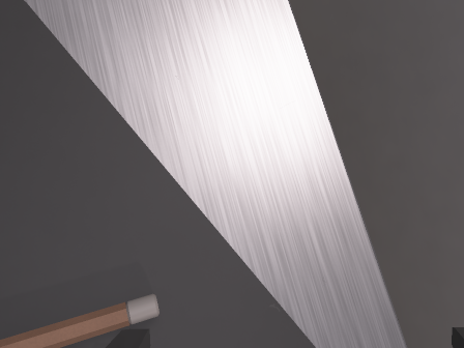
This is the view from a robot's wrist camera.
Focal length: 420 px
Q1. my fingertips and the surface at column 29, row 135: how far apart in inches?
A1. 6.3

Q2. Calculate the gripper-frame translation, excluding approach, that aligns the gripper with the surface at column 39, row 198. (in inches)
A2. 4.4 to the left; 0.6 up

Q3. In the image from the wrist camera, what shift lines the gripper up on the surface at column 282, row 140 in inches?
A3. 0.0 to the left; 1.4 up

